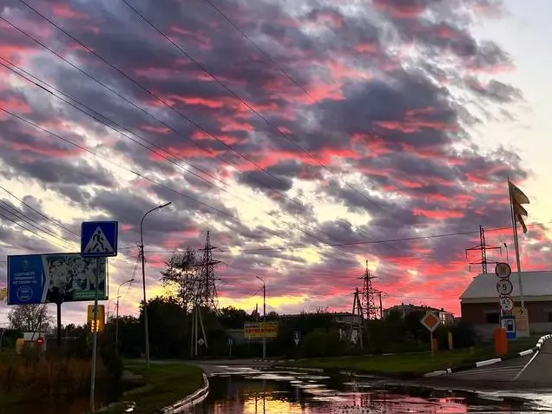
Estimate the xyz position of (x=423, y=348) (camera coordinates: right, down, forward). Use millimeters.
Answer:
(13446, 12733, 75059)

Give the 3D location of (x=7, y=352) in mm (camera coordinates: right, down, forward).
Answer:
(-11869, 6401, 38004)

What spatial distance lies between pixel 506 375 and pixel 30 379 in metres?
19.1

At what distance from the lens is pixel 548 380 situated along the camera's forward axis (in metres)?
32.0

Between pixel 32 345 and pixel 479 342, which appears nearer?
pixel 32 345

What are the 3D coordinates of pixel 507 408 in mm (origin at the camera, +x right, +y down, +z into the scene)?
(6197, 5361, 22164)

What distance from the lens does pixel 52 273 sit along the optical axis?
5491cm

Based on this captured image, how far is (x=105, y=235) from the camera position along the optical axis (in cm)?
2207

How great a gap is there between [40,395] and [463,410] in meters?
17.1

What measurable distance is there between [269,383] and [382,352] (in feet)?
118

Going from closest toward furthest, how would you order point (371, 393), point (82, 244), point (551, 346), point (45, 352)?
point (82, 244)
point (371, 393)
point (45, 352)
point (551, 346)

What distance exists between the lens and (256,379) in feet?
146

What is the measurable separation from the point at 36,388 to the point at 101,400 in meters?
2.98

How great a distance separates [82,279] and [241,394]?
8718 millimetres

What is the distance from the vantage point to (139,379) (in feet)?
157

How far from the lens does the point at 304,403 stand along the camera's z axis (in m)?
26.8

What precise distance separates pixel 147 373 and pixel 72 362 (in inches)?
690

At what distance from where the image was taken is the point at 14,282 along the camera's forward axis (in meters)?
64.8

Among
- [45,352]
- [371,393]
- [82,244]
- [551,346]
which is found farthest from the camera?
[551,346]

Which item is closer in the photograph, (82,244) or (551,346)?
(82,244)

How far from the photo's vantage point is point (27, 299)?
6374 centimetres

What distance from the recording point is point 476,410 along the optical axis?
2187cm
